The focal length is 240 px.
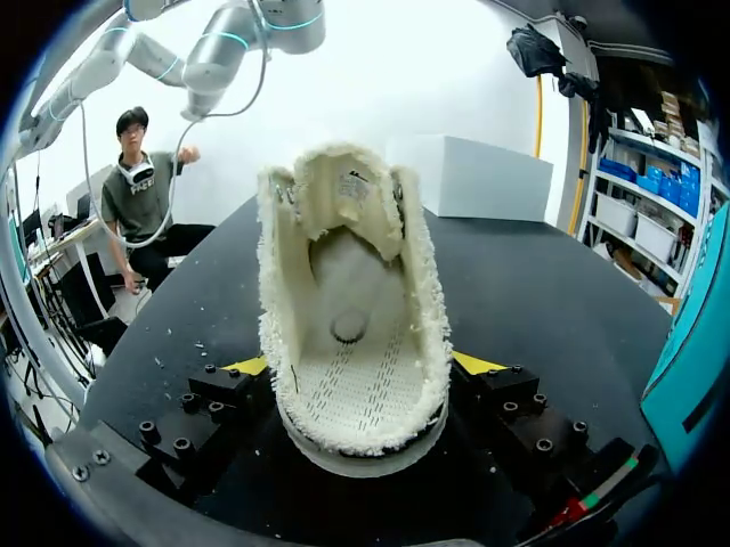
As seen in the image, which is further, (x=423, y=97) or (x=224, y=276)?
(x=423, y=97)

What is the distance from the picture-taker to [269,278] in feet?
0.309

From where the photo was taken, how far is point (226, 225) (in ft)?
1.177

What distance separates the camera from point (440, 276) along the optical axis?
0.726ft

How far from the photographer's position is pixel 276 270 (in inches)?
3.91

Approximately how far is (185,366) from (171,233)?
139.1 cm

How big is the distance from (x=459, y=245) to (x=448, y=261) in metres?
0.052

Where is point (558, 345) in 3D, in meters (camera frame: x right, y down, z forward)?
(0.144, 0.057, 0.132)

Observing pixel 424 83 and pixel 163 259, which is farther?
pixel 424 83

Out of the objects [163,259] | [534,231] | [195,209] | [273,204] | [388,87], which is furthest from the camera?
[195,209]

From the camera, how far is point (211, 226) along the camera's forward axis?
3.739ft

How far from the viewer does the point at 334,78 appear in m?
1.138

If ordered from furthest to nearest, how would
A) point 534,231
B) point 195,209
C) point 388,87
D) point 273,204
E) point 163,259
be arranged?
1. point 195,209
2. point 388,87
3. point 163,259
4. point 534,231
5. point 273,204

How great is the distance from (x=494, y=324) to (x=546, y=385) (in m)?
0.065

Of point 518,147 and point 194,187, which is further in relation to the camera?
point 518,147

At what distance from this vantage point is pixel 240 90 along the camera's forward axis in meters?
1.045

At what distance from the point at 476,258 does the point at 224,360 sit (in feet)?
0.863

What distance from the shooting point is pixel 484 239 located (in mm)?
311

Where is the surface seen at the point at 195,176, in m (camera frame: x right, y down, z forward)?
(-1.182, -0.654, 1.262)

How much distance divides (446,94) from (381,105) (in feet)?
1.561

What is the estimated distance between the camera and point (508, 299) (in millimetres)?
187

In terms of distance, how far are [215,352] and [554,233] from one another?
0.549 meters

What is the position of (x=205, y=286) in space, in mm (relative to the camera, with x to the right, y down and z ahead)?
(-154, 15, 194)
